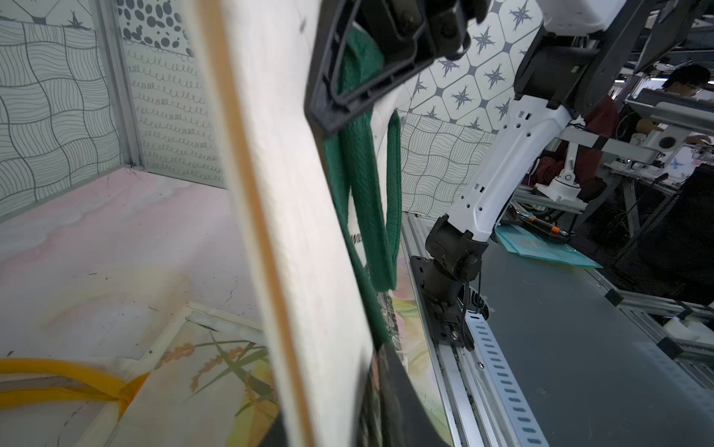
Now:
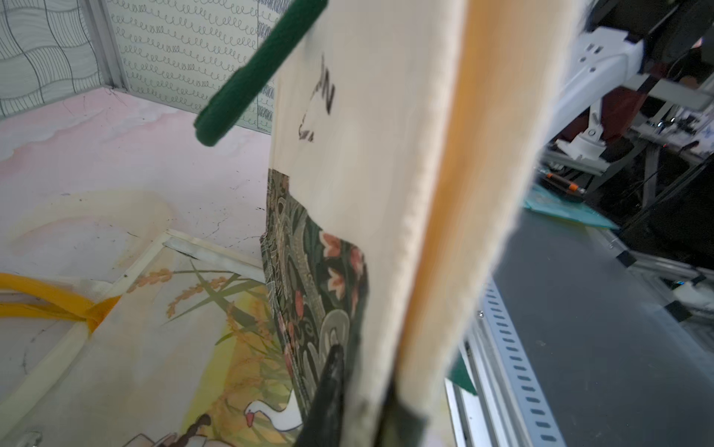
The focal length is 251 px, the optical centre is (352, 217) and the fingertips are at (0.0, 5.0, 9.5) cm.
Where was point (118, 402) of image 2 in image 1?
out of view
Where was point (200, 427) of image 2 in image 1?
out of view
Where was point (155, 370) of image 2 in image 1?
[182, 445]
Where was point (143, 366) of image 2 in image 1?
[171, 442]
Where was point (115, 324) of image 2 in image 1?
[144, 402]
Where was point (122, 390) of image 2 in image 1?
out of view
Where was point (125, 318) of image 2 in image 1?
[153, 395]
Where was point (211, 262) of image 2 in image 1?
[229, 332]
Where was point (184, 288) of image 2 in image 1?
[206, 360]
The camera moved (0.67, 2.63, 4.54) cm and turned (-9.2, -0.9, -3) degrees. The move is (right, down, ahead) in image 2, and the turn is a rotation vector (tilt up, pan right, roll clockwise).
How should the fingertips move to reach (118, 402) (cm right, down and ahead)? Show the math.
Same point in image 1: out of view, so can't triangulate
Depth by eye: about 19.6 cm
Right of the camera: about -18.2 cm
Down from the camera: about 13.6 cm
Offset = (right, down, depth) - fingertips = (-18.2, 13.6, 19.6) - (0.0, 5.0, 9.5) = (-18.2, 8.6, 10.1) cm
Would closing now pinch that exact spot? no
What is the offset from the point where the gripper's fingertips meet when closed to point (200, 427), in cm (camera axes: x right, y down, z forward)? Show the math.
Same point in image 1: out of view, so can't triangulate
Depth by eye: about 20.1 cm
Right of the camera: about -12.1 cm
Down from the camera: about 15.8 cm
Offset = (right, down, depth) - fingertips = (-12.1, 15.8, 20.1) - (0.0, 5.0, 9.5) = (-12.1, 10.8, 10.6) cm
Would closing now pinch that exact spot? no
